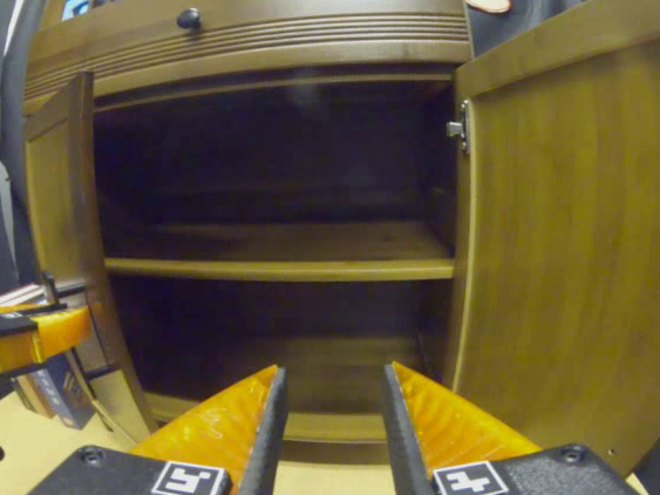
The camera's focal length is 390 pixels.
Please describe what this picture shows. The picture shows an open, empty wooden cabinet with a shelf inside, viewed from behind the orange and black fingers of a gripper, with another orange and black gripper and some books at the left.
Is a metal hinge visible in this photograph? Yes, a metal hinge is visible on the right side.
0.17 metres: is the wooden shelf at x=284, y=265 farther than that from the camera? Yep
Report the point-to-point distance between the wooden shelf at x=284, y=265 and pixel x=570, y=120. Approximately 0.323 metres.
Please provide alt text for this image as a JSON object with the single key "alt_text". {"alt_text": "Orange and black gripper fingers in front of an empty brown wooden cabinet with its two doors open."}
